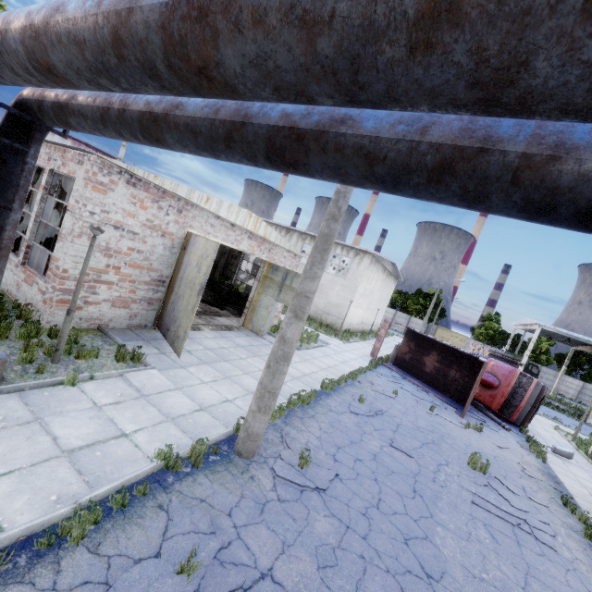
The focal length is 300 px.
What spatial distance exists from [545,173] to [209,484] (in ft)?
19.8

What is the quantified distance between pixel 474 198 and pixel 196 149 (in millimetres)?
2643

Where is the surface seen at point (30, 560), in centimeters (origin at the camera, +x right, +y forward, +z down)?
(-294, 327, 292)

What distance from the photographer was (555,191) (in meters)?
1.60

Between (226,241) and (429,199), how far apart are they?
38.5ft

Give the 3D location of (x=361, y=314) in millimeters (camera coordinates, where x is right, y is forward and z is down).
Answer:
(6974, 31656, 2028)

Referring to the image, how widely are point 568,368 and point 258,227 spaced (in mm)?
66025

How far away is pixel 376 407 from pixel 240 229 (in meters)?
9.55

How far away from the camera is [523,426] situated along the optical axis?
17547mm

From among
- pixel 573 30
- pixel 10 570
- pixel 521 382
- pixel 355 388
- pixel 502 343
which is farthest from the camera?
pixel 502 343

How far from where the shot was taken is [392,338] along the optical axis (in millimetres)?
41781

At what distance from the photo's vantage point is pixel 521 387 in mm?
17484

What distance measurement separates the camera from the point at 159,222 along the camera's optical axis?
396 inches

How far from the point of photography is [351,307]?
27656 millimetres

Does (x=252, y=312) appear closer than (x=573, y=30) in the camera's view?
No

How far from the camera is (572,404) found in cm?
4038

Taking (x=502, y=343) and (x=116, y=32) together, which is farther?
(x=502, y=343)

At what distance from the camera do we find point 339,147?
7.08ft

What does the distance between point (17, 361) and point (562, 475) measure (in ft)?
62.7

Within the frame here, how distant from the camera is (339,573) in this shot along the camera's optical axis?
4449mm

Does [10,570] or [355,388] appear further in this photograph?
[355,388]

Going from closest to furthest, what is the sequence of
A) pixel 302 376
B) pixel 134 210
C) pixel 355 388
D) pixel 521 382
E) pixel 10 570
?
pixel 10 570
pixel 134 210
pixel 302 376
pixel 355 388
pixel 521 382

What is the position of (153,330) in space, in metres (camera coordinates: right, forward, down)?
(-5.40, 11.19, 1.31)
